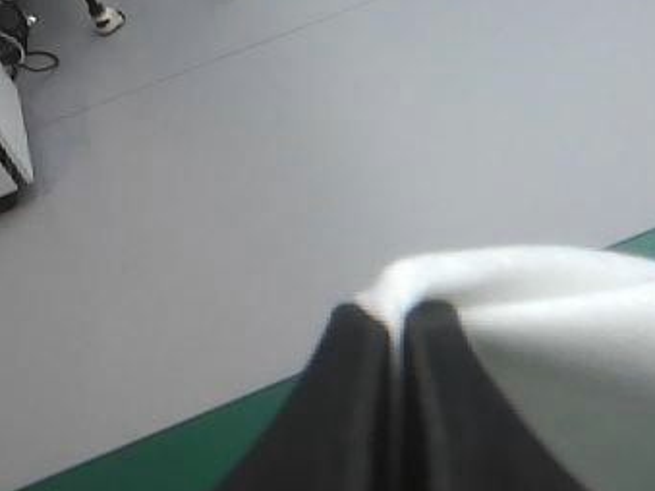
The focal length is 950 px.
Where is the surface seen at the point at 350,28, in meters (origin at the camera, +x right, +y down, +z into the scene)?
(0.053, -0.512, 2.215)

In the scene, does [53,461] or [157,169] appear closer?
[53,461]

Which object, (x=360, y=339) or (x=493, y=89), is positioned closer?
(x=360, y=339)

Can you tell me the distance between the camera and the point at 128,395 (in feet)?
5.68

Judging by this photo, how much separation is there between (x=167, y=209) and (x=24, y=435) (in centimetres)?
50.6

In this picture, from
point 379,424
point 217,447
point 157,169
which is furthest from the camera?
point 157,169

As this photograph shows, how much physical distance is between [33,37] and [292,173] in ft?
3.51

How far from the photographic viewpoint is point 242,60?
7.414 ft

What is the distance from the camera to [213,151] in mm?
2079

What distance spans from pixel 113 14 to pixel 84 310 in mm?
996

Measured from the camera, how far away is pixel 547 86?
6.224 ft

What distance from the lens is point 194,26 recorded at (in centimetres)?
241.9

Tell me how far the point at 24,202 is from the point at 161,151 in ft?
1.04

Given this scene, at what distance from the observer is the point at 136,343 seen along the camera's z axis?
1.80 metres

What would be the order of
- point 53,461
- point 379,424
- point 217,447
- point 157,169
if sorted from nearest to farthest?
point 379,424 < point 217,447 < point 53,461 < point 157,169

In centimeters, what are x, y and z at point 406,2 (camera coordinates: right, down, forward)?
(18.6, -57.5, 221.2)

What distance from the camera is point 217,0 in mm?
2462

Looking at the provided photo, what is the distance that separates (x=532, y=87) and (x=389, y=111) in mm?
303

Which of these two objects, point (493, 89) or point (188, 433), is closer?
point (188, 433)

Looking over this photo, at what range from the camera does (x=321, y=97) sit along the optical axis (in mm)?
2085

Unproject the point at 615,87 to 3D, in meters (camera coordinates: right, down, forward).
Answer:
(0.569, -0.309, 1.838)

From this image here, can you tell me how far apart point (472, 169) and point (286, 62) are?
604 mm

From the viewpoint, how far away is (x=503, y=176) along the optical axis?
178.0 cm
